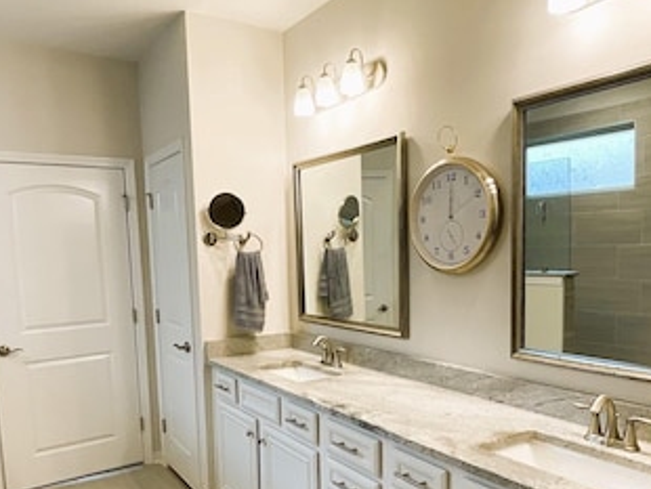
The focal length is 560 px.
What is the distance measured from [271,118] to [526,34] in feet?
4.99

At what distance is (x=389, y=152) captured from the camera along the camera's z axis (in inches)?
97.5

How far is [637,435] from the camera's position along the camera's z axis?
5.04 feet

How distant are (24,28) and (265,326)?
2030 millimetres

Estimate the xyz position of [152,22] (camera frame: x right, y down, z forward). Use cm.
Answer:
(-91, -114, 306)

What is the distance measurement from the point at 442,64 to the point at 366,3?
0.59m

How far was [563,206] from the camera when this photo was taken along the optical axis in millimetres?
1828

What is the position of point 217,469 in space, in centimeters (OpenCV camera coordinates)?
(-58, 122, 287)

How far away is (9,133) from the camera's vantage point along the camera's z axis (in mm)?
3247

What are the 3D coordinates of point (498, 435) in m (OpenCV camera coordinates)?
(0.51, 0.57, 1.61)

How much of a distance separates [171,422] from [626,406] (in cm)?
266

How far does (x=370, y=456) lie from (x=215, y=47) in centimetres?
221

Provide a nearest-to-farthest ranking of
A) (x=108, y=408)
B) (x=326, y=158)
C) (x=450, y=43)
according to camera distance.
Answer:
1. (x=450, y=43)
2. (x=326, y=158)
3. (x=108, y=408)

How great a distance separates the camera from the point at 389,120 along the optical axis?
2.50 m

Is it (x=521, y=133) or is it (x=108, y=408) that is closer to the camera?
(x=521, y=133)

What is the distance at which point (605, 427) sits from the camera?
5.08ft

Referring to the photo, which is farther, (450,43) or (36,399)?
(36,399)

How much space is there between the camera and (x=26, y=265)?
10.7 ft

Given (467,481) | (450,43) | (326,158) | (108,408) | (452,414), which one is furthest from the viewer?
(108,408)

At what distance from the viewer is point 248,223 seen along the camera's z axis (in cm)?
303

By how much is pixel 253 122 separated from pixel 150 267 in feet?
3.92

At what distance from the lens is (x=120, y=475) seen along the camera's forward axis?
3397mm
